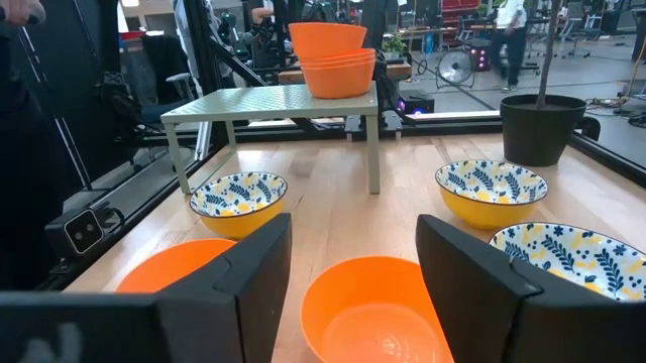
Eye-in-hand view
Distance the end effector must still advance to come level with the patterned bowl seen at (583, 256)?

Something like 14.7 cm.

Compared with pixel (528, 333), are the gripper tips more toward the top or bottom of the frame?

The gripper tips are nearer the top of the frame than pixel (528, 333).

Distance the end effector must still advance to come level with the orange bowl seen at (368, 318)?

Something like 12.4 cm.

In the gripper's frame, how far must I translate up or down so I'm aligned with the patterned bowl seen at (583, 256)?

Move the gripper 10.5 cm down.

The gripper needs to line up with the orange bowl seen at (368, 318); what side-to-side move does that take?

Looks like 2.9 cm to the right.

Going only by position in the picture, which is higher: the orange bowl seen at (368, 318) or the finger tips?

In the picture, the finger tips appear higher than the orange bowl seen at (368, 318).

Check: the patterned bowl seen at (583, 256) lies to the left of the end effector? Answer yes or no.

no

